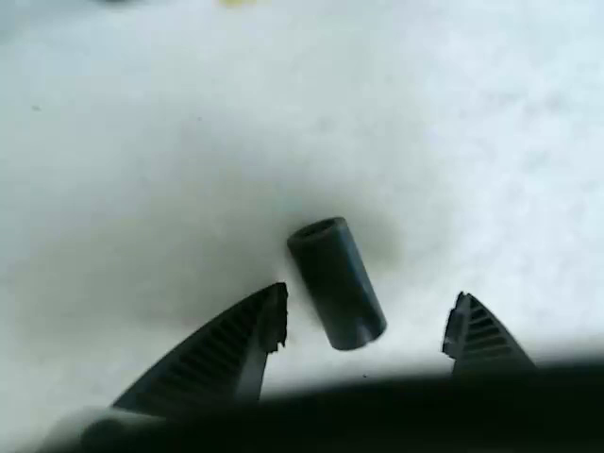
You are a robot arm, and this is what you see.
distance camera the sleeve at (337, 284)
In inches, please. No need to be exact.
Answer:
approx. 5 in
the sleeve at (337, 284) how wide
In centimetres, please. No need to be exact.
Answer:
approx. 2 cm
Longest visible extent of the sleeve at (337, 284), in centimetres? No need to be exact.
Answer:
approx. 4 cm
